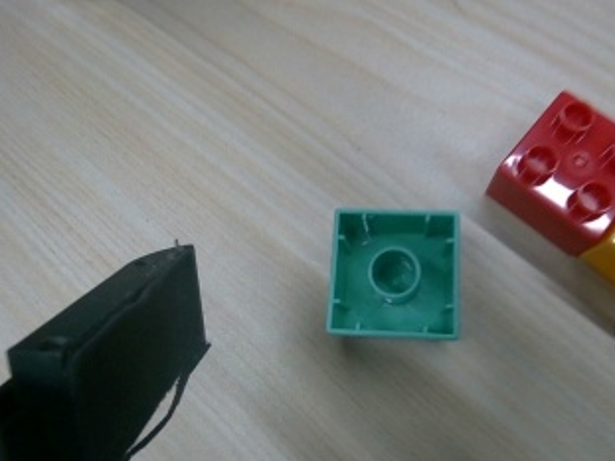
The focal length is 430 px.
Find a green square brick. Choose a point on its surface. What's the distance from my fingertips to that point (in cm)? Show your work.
Where the fingertips would meet: pixel (405, 254), depth ≈ 11.2 cm
Green square brick: pixel (394, 299), depth ≈ 11.2 cm
Forward = object depth - fingertip depth = 11.2 - 11.2 = 0.0 cm
Right of the fingertips ≈ -0.3 cm
Down from the fingertips ≈ 1.2 cm
Total distance = √(forward² + right² + down²) = √(0.0² + (-0.3)² + 1.2²) = 1.2 cm
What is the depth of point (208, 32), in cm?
15.8
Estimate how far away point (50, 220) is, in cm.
14.3
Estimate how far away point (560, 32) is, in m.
0.147
